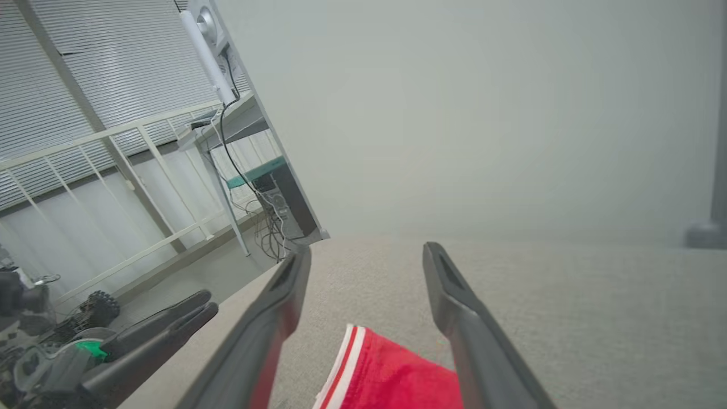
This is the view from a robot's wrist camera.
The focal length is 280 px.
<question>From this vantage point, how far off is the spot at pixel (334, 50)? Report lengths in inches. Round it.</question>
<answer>Roughly 27 in</answer>
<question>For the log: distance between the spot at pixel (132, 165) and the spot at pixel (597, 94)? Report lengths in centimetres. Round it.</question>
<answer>Roughly 286 cm</answer>
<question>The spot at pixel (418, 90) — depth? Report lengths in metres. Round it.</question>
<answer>Roughly 0.61 m</answer>
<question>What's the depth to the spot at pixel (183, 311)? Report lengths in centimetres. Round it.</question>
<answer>Roughly 24 cm</answer>
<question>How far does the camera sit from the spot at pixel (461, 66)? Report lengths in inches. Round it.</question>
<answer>Roughly 21 in</answer>
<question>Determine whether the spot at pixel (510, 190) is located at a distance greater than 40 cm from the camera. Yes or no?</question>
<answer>Yes</answer>
